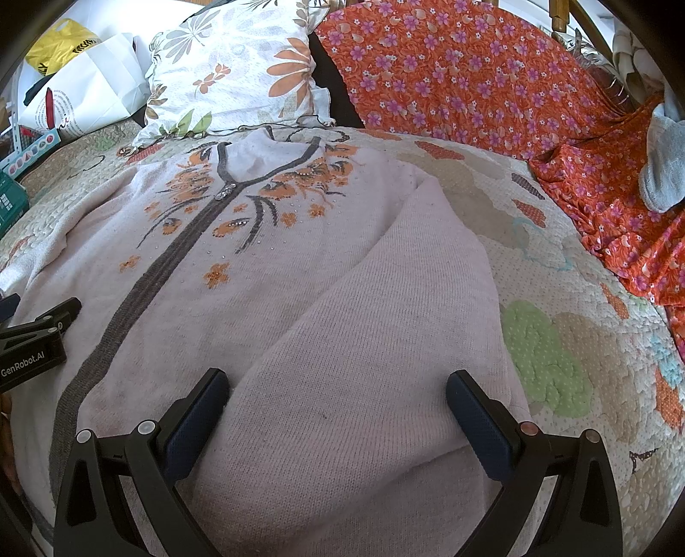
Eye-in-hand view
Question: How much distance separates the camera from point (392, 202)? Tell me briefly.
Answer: Looks like 0.212 meters.

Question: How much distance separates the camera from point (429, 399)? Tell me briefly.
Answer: Looks like 0.095 meters.

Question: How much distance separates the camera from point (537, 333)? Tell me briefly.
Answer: Looks like 0.142 meters.

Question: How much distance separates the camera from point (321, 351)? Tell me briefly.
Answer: Looks like 0.104 meters.

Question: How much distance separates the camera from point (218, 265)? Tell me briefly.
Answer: Looks like 0.149 meters.

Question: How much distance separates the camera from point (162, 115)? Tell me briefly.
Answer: Looks like 0.361 meters.

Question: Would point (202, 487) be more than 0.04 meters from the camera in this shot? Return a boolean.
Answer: true

